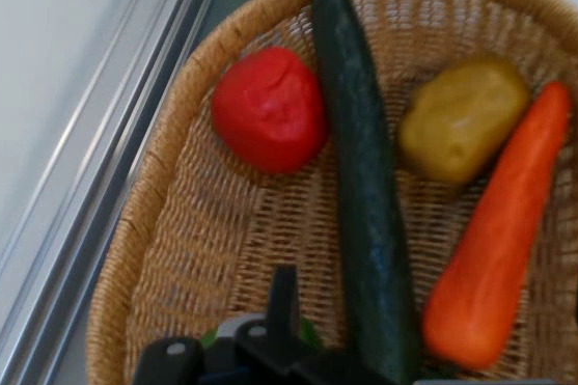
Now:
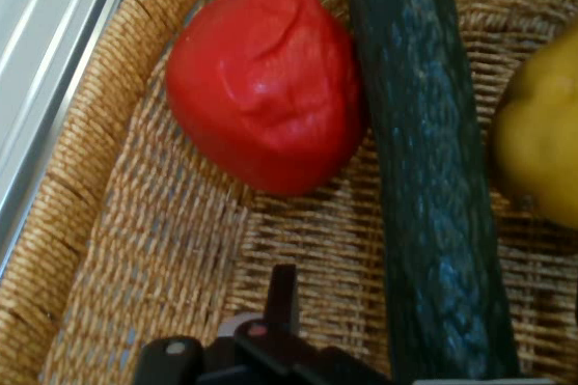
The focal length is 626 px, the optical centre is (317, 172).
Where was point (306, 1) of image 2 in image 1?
[293, 61]
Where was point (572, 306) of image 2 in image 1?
[447, 231]
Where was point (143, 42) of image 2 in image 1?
[198, 83]
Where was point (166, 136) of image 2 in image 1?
[208, 140]
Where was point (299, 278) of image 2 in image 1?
[288, 225]
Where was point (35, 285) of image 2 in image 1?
[141, 211]
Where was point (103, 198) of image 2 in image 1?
[174, 170]
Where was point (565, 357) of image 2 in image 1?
[442, 260]
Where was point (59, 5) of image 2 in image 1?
[126, 69]
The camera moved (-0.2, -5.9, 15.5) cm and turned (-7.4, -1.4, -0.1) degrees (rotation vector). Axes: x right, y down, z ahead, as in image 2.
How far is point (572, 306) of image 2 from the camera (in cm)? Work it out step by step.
Match in image 1: (447, 231)
Lens distortion: small
With the camera's turn undone = (447, 231) rotated by (7.4, 1.4, 0.1) degrees = (462, 150)
Disparity in y = 150 - 306 = -156 px
Pixels from centre = 150 - 172 = -22 px
Depth = (focal length * move down - pixels from centre * move ahead) / disparity = (626 * (-5.9) - (-22) * 15.5) / (-156) = (-3693.4 - (-341)) / (-156) = -3352.4 / (-156) = 21.5 cm
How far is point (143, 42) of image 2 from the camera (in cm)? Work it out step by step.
Match in image 1: (198, 83)
Lens distortion: small
With the camera's turn undone = (198, 83) rotated by (7.4, 1.4, 0.1) degrees = (211, -1)
Disparity in x = 211 - 143 = 68 px
Pixels from centre = 211 - 317 = -106 px
Depth = (focal length * move right - pixels from centre * move ahead) / disparity = (626 * (-0.2) - (-106) * 15.5) / 68 = (-125.2 - (-1643)) / 68 = 1517.8 / 68 = 22.3 cm
